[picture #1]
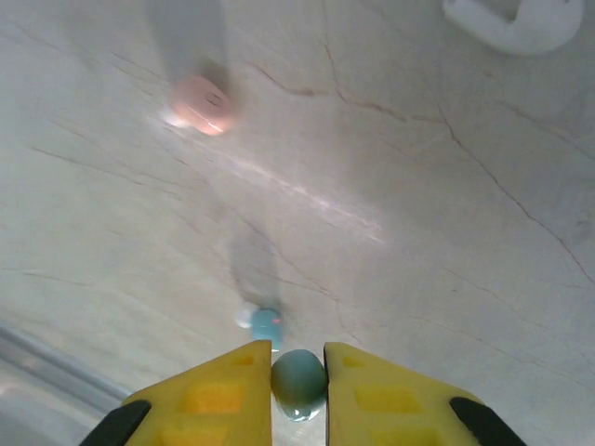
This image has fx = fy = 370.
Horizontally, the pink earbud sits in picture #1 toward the left.
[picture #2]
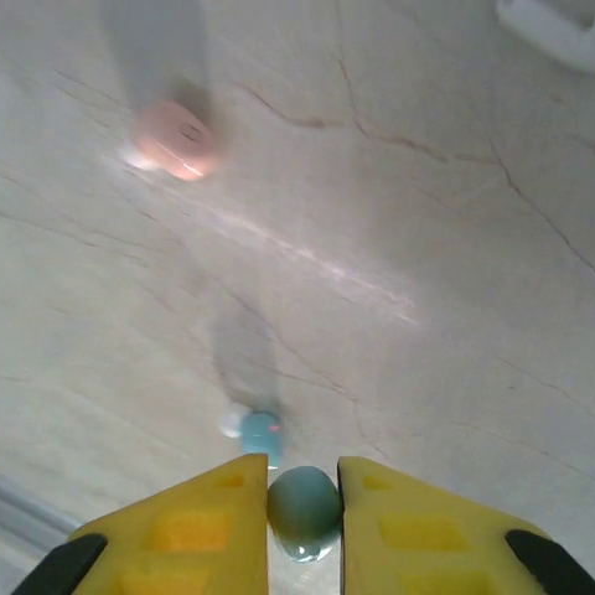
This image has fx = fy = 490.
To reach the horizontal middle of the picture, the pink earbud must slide right.
